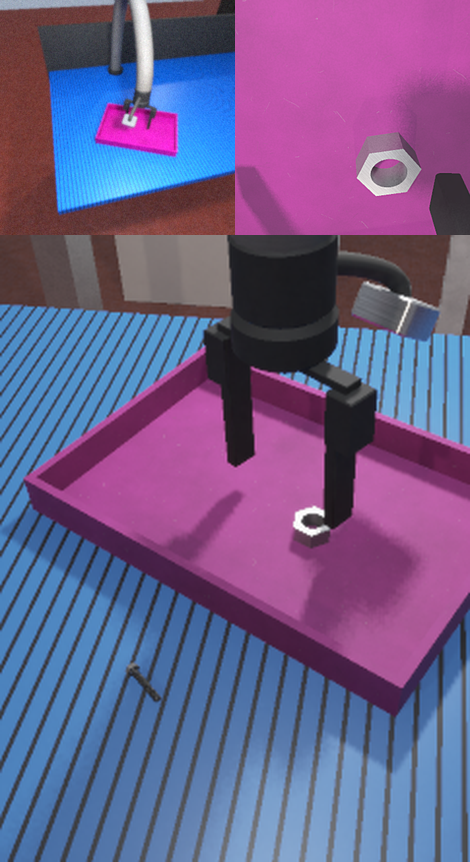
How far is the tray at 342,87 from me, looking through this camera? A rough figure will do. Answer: About 13 centimetres.
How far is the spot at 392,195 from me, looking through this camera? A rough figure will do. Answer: About 16 centimetres.
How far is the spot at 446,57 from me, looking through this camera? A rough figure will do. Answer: About 12 centimetres.
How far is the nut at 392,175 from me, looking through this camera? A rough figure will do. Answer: About 15 centimetres.
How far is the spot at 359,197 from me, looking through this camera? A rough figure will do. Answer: About 16 centimetres.
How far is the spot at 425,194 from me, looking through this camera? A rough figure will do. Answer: About 16 centimetres.
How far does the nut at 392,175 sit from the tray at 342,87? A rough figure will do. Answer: Just about 5 centimetres.
